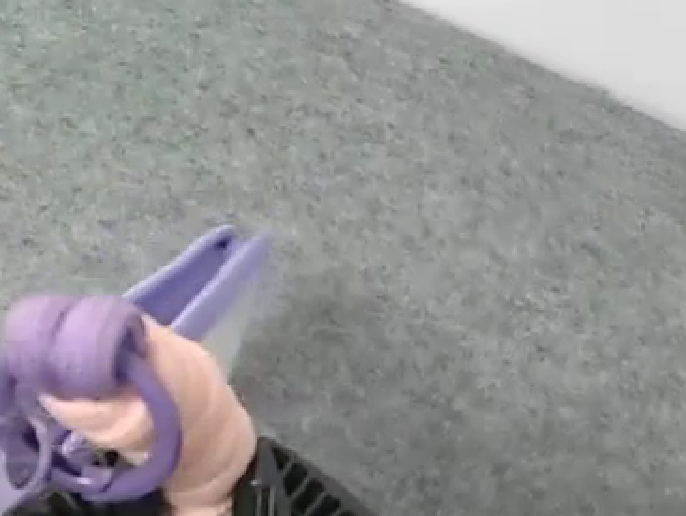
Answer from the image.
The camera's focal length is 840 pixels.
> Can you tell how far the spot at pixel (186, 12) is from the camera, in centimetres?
46.4 centimeters
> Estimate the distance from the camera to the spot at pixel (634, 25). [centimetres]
43.5 centimeters
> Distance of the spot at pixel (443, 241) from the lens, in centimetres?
41.8 centimeters
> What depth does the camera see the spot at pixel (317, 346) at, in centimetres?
37.6 centimeters
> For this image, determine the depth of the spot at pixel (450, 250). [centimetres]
41.6 centimeters
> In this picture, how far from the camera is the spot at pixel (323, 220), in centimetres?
41.1 centimeters
